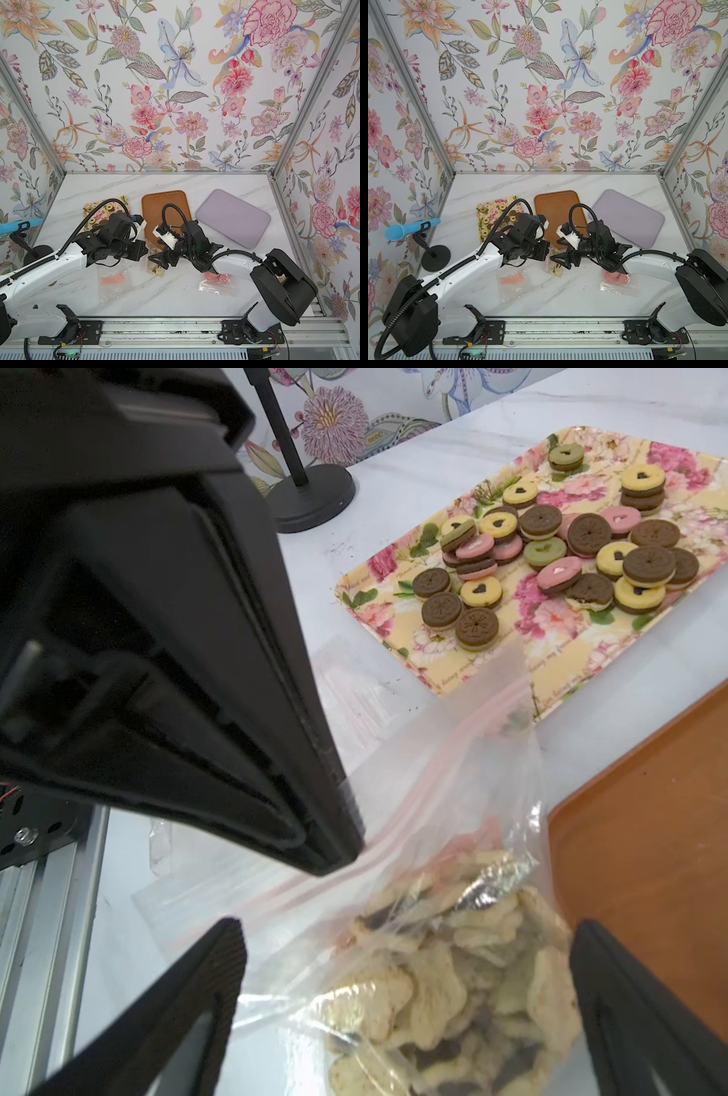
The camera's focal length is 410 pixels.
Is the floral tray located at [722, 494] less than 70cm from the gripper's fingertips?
yep

